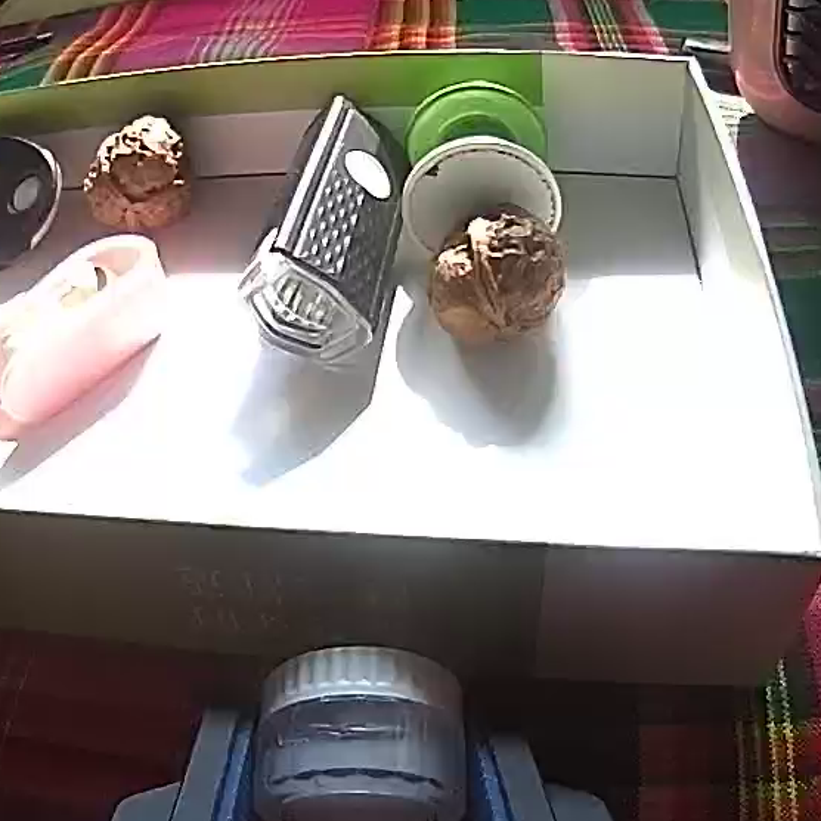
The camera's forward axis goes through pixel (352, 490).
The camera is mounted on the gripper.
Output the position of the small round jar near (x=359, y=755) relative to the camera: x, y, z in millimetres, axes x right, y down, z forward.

(1, 31, 104)

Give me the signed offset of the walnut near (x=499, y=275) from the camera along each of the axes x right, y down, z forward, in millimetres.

(28, -40, 167)

